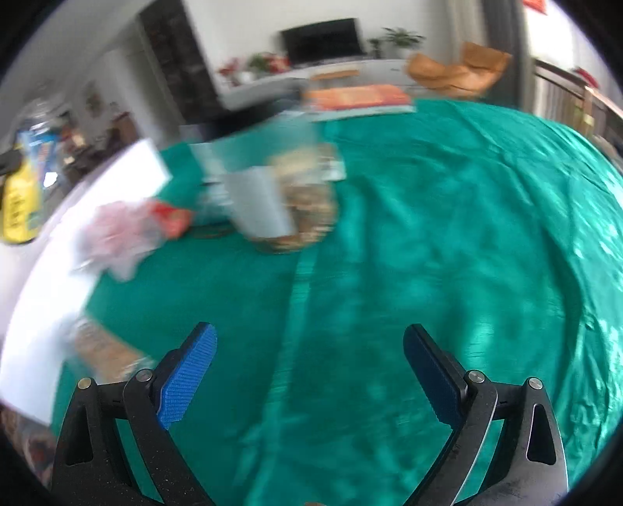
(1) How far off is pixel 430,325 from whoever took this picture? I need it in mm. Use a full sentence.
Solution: From where the picture was taken, pixel 430,325 is about 126 mm away.
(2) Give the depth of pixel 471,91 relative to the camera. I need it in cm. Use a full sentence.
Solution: Looking through the camera, pixel 471,91 is about 111.2 cm away.
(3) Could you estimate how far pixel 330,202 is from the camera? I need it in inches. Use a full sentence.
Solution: The camera is separated from pixel 330,202 by 8.0 in.
